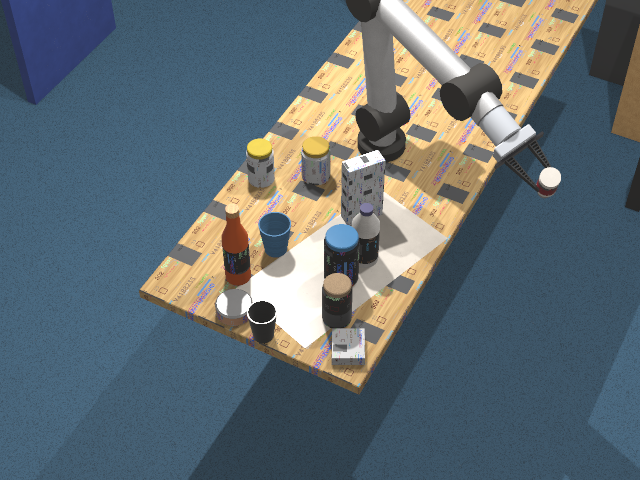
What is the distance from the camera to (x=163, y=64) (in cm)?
427.7

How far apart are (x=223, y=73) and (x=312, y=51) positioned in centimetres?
35.9

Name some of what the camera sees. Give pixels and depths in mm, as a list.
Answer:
- jar (260, 163): 2734 mm

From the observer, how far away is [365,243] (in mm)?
2567

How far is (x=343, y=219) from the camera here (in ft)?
8.963

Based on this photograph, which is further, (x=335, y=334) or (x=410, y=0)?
(x=410, y=0)

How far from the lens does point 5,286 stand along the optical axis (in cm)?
356.6

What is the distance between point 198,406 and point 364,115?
103.8cm

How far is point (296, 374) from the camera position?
10.965 feet

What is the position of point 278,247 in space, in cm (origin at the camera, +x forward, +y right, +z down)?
(262.1, -9.7, 1.8)

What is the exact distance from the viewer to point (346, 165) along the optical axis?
2.592m

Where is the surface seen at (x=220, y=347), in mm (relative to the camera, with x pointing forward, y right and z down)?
(3408, -302, 326)

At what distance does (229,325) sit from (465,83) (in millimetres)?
748

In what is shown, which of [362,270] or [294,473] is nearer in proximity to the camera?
[362,270]

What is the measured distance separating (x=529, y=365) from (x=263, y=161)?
1141 millimetres

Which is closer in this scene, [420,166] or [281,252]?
[281,252]

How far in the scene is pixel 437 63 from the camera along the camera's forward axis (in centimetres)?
249.3

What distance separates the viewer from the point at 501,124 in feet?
8.002
